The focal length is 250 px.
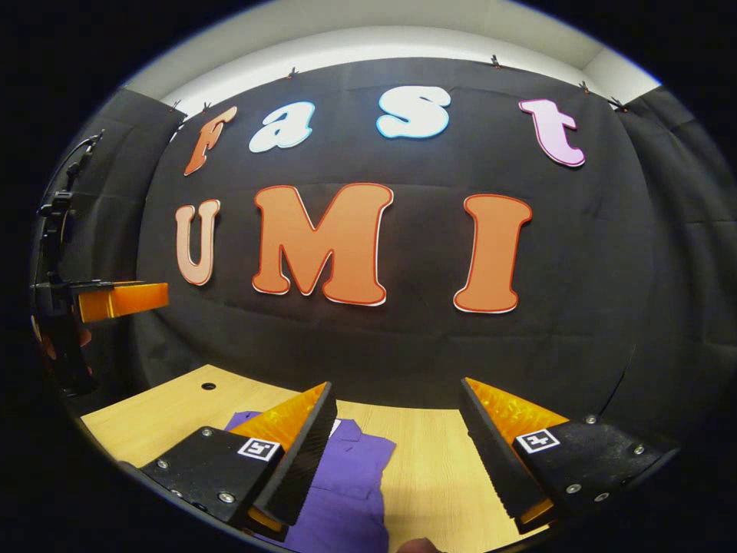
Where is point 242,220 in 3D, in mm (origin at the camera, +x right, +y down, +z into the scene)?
(-345, -174, 593)

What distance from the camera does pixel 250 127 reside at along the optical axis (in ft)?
1.868

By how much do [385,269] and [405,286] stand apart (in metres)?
0.065

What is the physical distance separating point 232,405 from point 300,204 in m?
0.659

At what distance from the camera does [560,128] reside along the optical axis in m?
0.383

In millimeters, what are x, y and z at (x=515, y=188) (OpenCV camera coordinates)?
(328, -231, 456)

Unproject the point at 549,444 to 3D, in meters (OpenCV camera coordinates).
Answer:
(0.062, 0.068, 0.049)

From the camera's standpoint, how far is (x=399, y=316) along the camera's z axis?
1.874ft

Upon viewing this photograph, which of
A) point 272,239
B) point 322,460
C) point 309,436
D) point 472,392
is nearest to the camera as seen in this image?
point 309,436

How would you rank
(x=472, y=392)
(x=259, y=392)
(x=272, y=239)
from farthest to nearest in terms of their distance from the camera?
(x=259, y=392), (x=272, y=239), (x=472, y=392)

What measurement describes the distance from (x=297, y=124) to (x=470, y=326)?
0.756 meters

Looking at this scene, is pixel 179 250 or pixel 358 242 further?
pixel 179 250

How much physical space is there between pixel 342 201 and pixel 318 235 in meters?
0.103

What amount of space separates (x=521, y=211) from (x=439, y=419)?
660mm

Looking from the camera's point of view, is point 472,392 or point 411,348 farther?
point 411,348

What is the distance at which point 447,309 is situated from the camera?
54.6 cm

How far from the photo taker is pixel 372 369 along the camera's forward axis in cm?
62.2

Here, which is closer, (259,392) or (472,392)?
(472,392)

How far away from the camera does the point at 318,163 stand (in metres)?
0.532

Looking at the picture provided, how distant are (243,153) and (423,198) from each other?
545mm

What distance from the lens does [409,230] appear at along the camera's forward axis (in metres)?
0.521

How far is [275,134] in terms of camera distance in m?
0.556

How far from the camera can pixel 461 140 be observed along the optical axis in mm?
459
